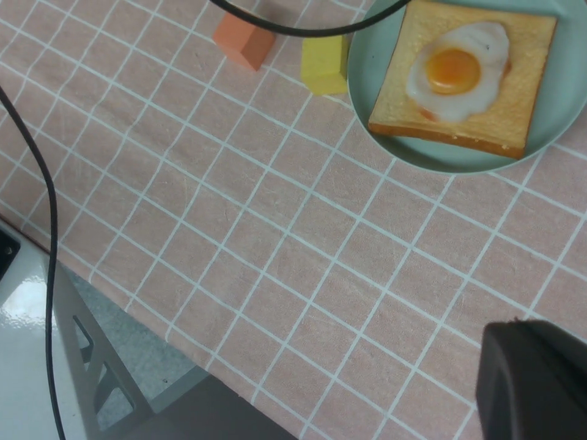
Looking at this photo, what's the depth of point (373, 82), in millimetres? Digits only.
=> 466
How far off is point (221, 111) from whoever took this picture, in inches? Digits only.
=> 20.2
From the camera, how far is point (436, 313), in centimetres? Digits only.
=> 41.6
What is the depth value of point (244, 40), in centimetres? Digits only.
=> 47.7
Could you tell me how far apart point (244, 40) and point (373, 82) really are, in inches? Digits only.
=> 4.5
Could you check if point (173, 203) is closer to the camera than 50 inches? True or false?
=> true
